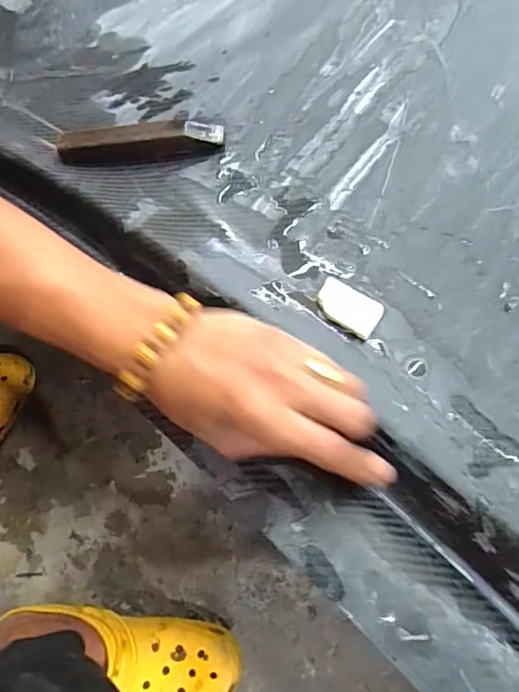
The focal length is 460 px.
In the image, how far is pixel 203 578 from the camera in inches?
21.68

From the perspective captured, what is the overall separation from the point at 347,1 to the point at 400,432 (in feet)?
1.248

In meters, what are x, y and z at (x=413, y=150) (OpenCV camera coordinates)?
(0.120, -0.154, 0.363)

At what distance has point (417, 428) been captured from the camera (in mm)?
293

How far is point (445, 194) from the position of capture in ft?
1.143

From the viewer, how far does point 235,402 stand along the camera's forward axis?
0.799ft

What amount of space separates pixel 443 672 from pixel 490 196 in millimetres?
311

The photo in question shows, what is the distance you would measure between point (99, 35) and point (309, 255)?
13.66 inches

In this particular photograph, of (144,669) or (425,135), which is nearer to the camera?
(425,135)

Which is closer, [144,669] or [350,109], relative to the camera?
[350,109]

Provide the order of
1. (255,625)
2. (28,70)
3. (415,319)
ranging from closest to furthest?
1. (415,319)
2. (28,70)
3. (255,625)

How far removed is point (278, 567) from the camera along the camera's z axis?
553 millimetres

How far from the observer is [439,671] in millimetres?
254

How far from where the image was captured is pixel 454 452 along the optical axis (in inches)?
11.37

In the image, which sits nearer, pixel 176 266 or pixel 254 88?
pixel 176 266

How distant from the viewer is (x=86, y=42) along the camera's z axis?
0.473m

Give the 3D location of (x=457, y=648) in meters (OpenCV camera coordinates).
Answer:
(0.111, 0.169, 0.259)

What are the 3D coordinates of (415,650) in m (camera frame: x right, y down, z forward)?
(0.087, 0.170, 0.259)

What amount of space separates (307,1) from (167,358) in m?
0.371

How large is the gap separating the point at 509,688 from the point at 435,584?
0.192 feet

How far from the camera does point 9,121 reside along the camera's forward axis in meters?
0.428

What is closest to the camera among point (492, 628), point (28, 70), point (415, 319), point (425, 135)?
point (492, 628)

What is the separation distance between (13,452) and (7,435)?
0.087 ft
